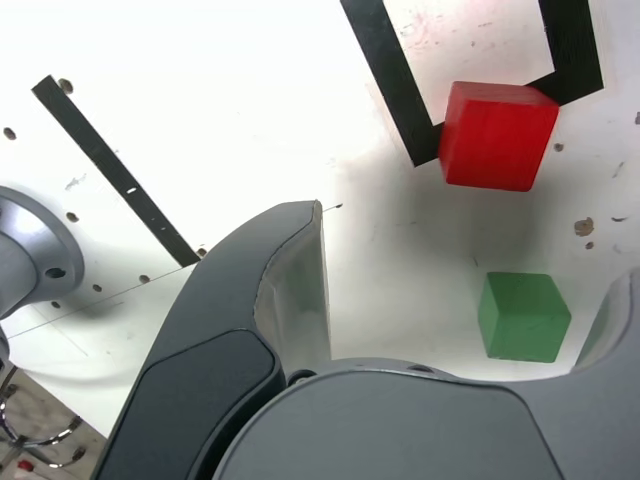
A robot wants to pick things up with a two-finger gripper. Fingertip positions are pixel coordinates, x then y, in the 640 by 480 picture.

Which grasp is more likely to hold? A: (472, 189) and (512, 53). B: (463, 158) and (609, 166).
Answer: A

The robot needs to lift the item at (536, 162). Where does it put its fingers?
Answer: [[408, 110], [561, 152]]

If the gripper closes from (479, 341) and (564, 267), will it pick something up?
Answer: Yes

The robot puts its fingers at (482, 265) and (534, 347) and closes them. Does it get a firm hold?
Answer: Yes

